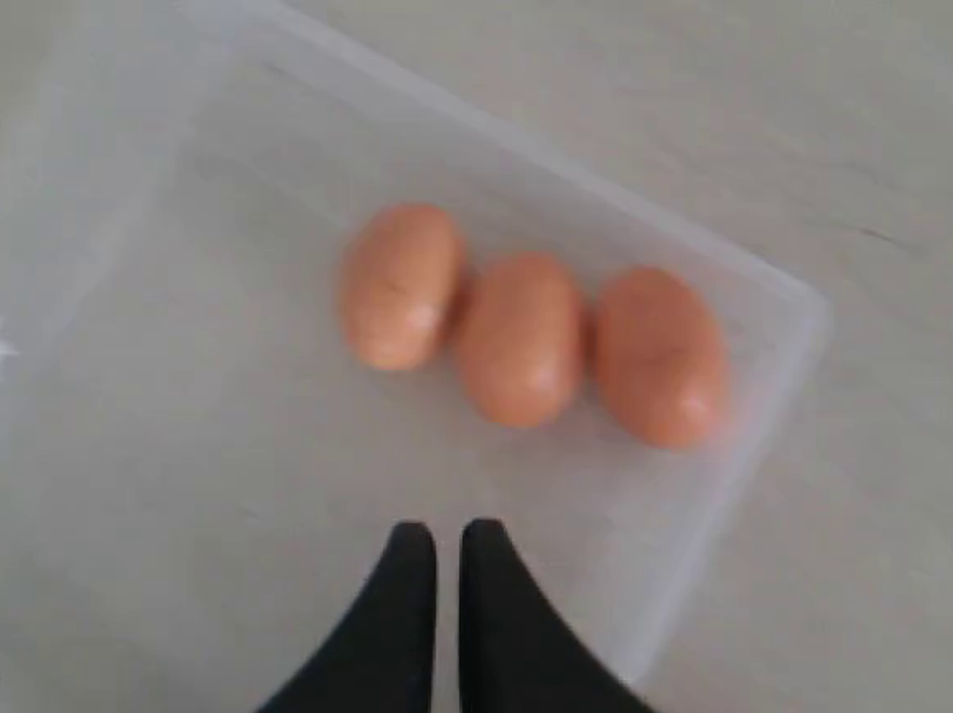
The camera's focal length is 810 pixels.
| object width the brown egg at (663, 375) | 1.6 in |
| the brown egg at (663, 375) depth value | 9.7 in |
